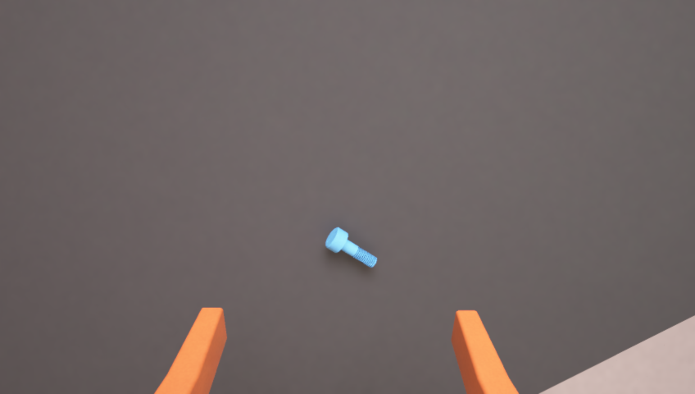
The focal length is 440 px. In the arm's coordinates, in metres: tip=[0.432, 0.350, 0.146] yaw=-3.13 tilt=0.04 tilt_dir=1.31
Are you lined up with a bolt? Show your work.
Bolt: at (348, 246)
Spot straight below the gripper: (342, 223)
Error right in the picture: about 0.004 m
Error up in the picture: about -0.008 m
Picture right, in the arm's axes = (cos(yaw), sin(yaw)) = (cos(-3.13), sin(-3.13)) = (-1.000, -0.012)
Picture up, in the arm's axes = (-sin(yaw), cos(yaw)) = (0.012, -1.000)
Move = error right * picture right + error up * picture up = 0.004 * (-1.000, -0.012) + (-0.008) * (0.012, -1.000) = (-0.004, 0.008) m
Target = tip + move = (0.432, 0.350) + (-0.004, 0.008) = (0.428, 0.358) m
Distance to move = sqrt((-0.004)^2 + 0.008^2) = 0.009 m
Lined up (within 0.02 m)? 0.009 < 0.02, so yes
